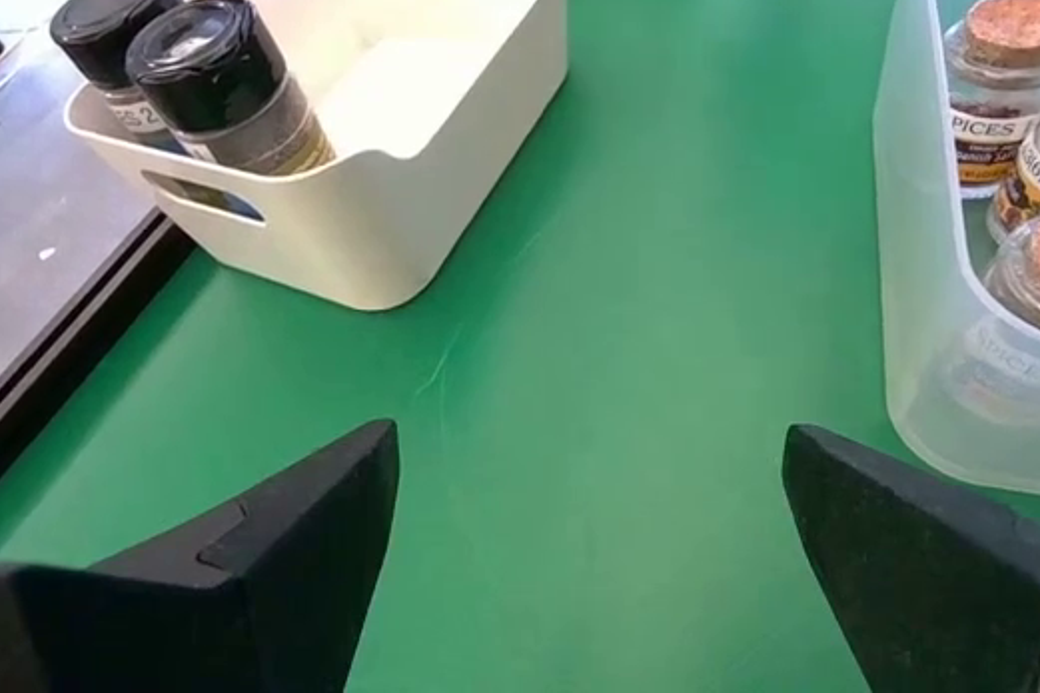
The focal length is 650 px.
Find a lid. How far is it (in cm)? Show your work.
Location: (206, 60)
Opposite edges: (149, 100), (267, 31)
Apparent span = √((267 − 149)² + (100 − 31)²) = 137 px
Real span ≈ 4.2 cm
Distance from the camera = focal length × real span ÷ apparent span = 650 × 4.2 ÷ 137 = 19.9 cm
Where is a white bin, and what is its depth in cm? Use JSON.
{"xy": [424, 52], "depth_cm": 35.9}
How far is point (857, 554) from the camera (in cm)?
8.5
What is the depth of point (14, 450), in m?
0.26
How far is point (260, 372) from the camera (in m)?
0.27
